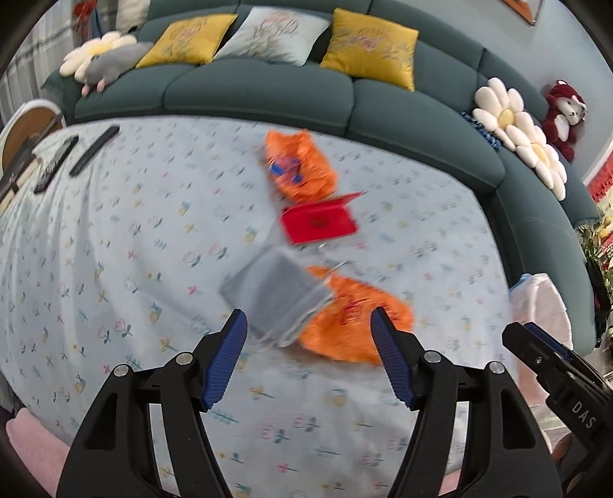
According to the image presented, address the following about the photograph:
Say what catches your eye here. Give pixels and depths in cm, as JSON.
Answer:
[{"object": "couch", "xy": [267, 91], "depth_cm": 63.9}, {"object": "grey pouch", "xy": [276, 299], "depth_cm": 20.5}, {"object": "red packet", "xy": [320, 224], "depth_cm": 28.0}]

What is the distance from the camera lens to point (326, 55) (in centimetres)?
79.5

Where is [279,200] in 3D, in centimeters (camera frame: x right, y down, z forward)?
(-3.5, -6.1, 29.3)

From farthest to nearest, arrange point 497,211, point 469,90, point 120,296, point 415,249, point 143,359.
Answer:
point 469,90 → point 497,211 → point 415,249 → point 120,296 → point 143,359

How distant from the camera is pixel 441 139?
0.668m

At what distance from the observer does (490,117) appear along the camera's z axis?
836 mm

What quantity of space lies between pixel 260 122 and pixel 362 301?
2.290 feet

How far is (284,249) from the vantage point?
0.255 metres

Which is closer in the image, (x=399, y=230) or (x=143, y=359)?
(x=143, y=359)

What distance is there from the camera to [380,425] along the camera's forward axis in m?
0.168

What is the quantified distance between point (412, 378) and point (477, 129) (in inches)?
46.40

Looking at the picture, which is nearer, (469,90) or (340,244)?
(340,244)

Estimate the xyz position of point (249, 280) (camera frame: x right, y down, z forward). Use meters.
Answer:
(-0.056, 0.030, 0.223)

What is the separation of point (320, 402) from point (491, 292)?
0.292 metres

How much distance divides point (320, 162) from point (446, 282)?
239 millimetres

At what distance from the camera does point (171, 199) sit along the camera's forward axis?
264 mm

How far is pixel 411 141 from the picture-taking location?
67.4 cm

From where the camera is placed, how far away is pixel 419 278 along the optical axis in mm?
264
